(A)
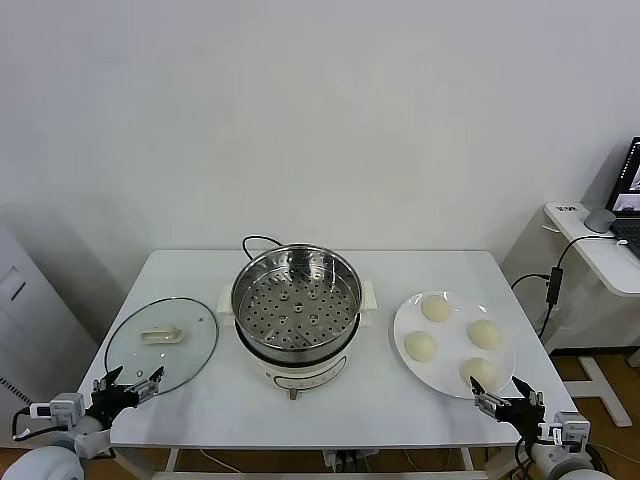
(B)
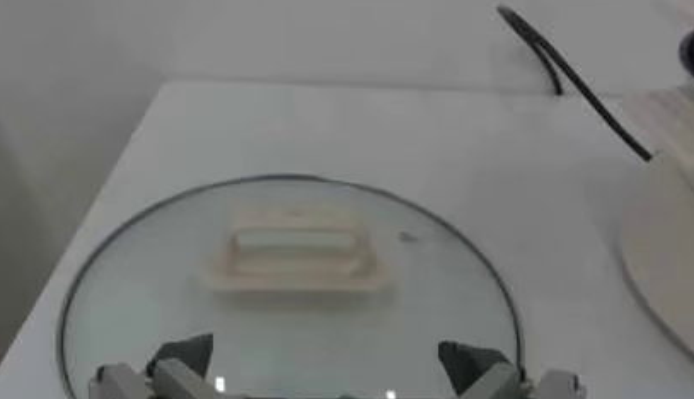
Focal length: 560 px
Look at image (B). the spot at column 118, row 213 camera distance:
40.7 centimeters
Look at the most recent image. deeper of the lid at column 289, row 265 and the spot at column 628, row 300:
the spot at column 628, row 300
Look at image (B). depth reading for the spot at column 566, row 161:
54.6 centimeters
